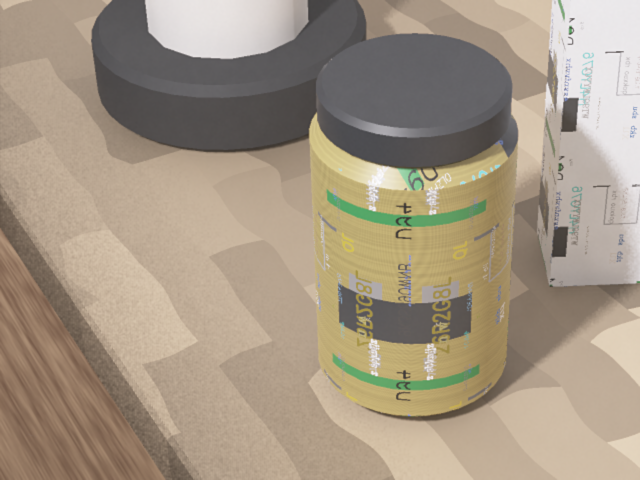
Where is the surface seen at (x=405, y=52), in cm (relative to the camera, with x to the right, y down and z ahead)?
(2.8, -6.2, 51.3)

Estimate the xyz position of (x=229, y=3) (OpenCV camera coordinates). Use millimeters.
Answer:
(-39, -103, 672)

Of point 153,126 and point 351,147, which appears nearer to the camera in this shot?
point 351,147

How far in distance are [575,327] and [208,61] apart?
0.690 ft

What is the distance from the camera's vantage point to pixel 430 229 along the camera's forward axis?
49.3cm

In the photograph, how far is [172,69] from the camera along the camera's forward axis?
68.2 centimetres

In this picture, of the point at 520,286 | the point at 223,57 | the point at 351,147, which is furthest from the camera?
the point at 223,57

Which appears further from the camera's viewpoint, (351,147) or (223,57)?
(223,57)

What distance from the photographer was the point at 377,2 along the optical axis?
79.9cm

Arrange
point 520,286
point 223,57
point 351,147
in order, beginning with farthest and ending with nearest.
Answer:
point 223,57 → point 520,286 → point 351,147

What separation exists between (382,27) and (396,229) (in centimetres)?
30.2

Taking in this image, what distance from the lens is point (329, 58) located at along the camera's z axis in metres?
0.687

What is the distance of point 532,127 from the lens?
0.700 m

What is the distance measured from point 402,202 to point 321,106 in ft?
0.133

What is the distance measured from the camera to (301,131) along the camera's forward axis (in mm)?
691

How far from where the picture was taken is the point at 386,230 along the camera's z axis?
49.5cm

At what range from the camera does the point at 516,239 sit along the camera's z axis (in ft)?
2.075

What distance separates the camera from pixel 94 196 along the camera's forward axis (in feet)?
2.187

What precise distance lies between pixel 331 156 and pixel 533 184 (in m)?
0.188

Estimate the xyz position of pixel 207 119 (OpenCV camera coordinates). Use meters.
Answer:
(-0.049, -0.053, 0.677)

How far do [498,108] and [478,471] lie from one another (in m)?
0.128
